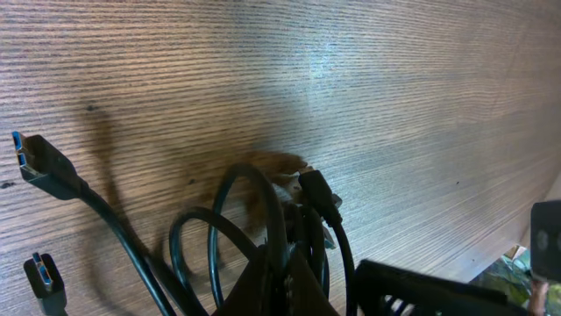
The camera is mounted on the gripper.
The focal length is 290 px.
Nearer to camera: the surface at column 215, row 280, or the surface at column 201, row 110?
The surface at column 201, row 110 is in front.
Is the surface at column 437, row 273 nearer the camera than the blue-tipped USB plug @ column 37, row 162 is? Don't guess: give 'None' if it isn't shown.
nope
